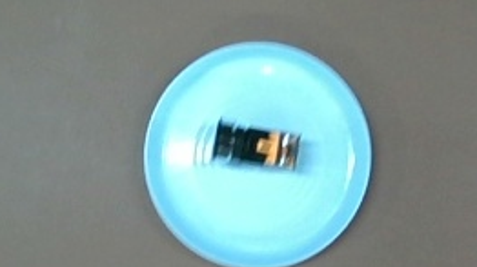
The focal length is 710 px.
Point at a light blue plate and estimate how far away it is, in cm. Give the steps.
Position in the image: (248, 217)
Opposite edges: (144, 156), (370, 156)
Size in the image = 370 - 144 = 226 px
Physical size ≈ 18.7 cm
Depth = focal length * physical size / size in the image = 710 * 18.7 / 226 = 58.7 cm
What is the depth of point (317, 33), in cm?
59.7
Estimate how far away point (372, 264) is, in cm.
60.5
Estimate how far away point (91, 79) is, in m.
0.592
